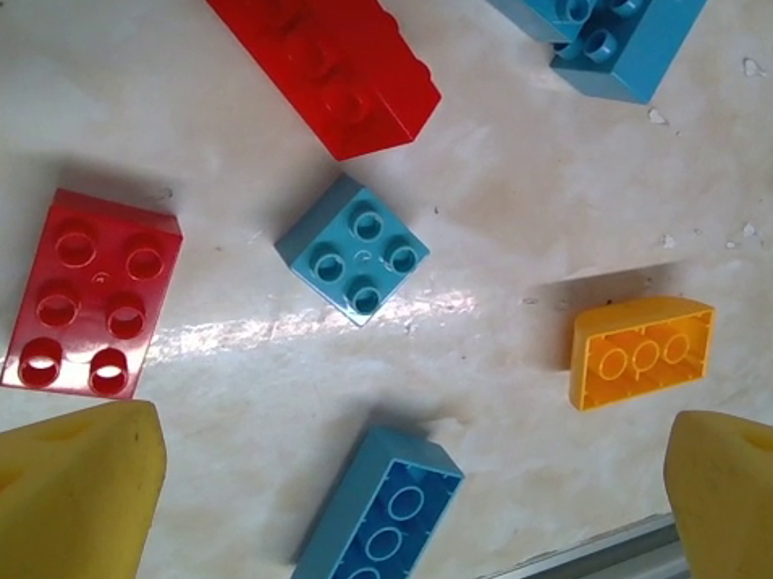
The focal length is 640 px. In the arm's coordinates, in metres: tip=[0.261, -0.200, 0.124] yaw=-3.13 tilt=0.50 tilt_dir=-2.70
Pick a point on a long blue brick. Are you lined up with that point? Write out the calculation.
Long blue brick: at (377, 519)
Spot straight below the gripper: (251, 237)
Gap right in the image ≈ 0.032 m
Gap up in the image ≈ -0.098 m
Image right, in the arm's axes = (cos(yaw), sin(yaw)) = (cos(-3.13), sin(-3.13)) = (-1.000, -0.012)
Image up, in the arm's axes = (-sin(yaw), cos(yaw)) = (0.012, -1.000)
Move = gap right × image right + gap up × image up = 0.032 × (-1.000, -0.012) + (-0.098) × (0.012, -1.000) = (-0.033, 0.098) m
New position = tip + move = (0.261, -0.200) + (-0.033, 0.098) = (0.228, -0.102) m
Distance to move = √((-0.033)² + 0.098²) = 0.103 m
Lined up (within 0.02 m)? 0.103 ≥ 0.02, so no
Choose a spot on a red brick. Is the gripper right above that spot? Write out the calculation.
Red brick: at (91, 293)
Spot straight below the gripper: (251, 237)
Gap right in the image ≈ -0.043 m
Gap up in the image ≈ -0.004 m
Image right, in the arm's axes = (cos(yaw), sin(yaw)) = (cos(-3.13), sin(-3.13)) = (-1.000, -0.012)
Image up, in the arm's axes = (-sin(yaw), cos(yaw)) = (0.012, -1.000)
Move = gap right × image right + gap up × image up = -0.043 × (-1.000, -0.012) + (-0.004) × (0.012, -1.000) = (0.043, 0.005) m
New position = tip + move = (0.261, -0.200) + (0.043, 0.005) = (0.304, -0.195) m
Distance to move = √(0.043² + 0.005²) = 0.043 m
Lined up (within 0.02 m)? 0.043 ≥ 0.02, so no
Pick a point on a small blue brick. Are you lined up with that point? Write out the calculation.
Small blue brick: at (353, 249)
Spot straight below the gripper: (251, 237)
Gap right in the image ≈ 0.025 m
Gap up in the image ≈ -0.001 m
Image right, in the arm's axes = (cos(yaw), sin(yaw)) = (cos(-3.13), sin(-3.13)) = (-1.000, -0.012)
Image up, in the arm's axes = (-sin(yaw), cos(yaw)) = (0.012, -1.000)
Move = gap right × image right + gap up × image up = 0.025 × (-1.000, -0.012) + (-0.001) × (0.012, -1.000) = (-0.025, 0.001) m
New position = tip + move = (0.261, -0.200) + (-0.025, 0.001) = (0.236, -0.199) m
Distance to move = √((-0.025)² + 0.001²) = 0.025 m
Lined up (within 0.02 m)? 0.025 ≥ 0.02, so no
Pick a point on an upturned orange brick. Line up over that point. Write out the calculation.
Upturned orange brick: at (641, 355)
Spot straight below the gripper: (251, 237)
Gap right in the image ≈ 0.142 m
Gap up in the image ≈ -0.060 m
Image right, in the arm's axes = (cos(yaw), sin(yaw)) = (cos(-3.13), sin(-3.13)) = (-1.000, -0.012)
Image up, in the arm's axes = (-sin(yaw), cos(yaw)) = (0.012, -1.000)
Move = gap right × image right + gap up × image up = 0.142 × (-1.000, -0.012) + (-0.060) × (0.012, -1.000) = (-0.143, 0.058) m
New position = tip + move = (0.261, -0.200) + (-0.143, 0.058) = (0.118, -0.142) m
Distance to move = √((-0.143)² + 0.058²) = 0.154 m
Lined up before moving (within 0.02 m)? 0.154 ≥ 0.02, so no
